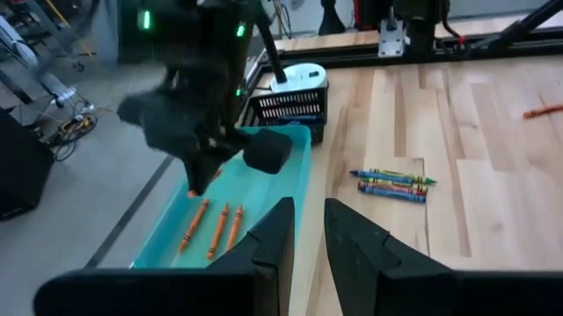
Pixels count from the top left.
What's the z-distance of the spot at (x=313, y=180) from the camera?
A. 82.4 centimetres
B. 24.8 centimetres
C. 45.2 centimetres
C
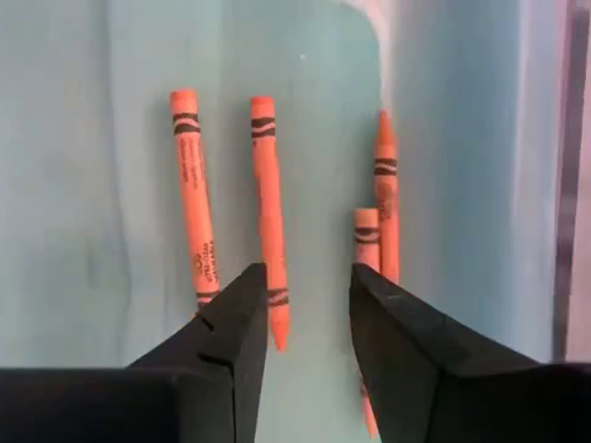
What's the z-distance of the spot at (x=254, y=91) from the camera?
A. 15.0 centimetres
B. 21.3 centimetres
A
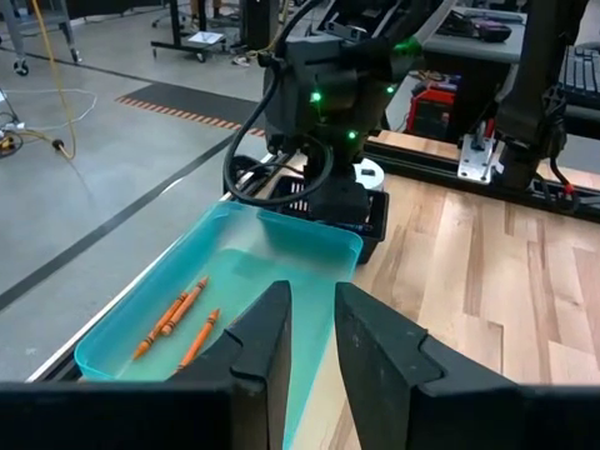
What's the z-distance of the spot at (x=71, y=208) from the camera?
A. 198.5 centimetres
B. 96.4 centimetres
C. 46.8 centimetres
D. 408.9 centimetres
A
